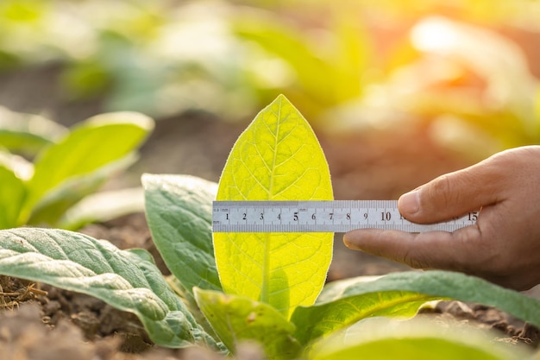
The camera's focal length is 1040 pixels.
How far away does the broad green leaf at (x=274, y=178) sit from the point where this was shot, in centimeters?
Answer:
58.5 centimeters or so.
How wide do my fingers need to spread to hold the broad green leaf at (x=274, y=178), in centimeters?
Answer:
Around 6.4 centimeters, I'd say.
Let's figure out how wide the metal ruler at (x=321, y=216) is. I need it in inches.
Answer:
I'd estimate 0.6 inches.
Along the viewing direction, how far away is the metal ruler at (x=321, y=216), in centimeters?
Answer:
Around 59.7 centimeters.
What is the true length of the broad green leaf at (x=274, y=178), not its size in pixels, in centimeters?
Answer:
Estimated 11.8 centimeters.
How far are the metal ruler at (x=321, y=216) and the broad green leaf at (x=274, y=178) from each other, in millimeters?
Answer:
Looks like 37 millimeters.
